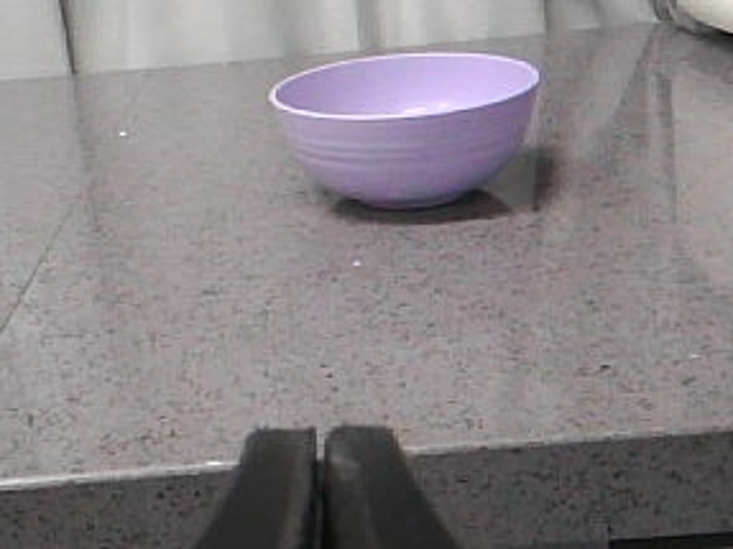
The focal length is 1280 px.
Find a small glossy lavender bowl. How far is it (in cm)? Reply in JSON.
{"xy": [402, 131], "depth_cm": 58.1}
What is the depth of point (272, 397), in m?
0.455
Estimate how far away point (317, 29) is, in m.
1.034
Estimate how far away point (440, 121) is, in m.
0.579
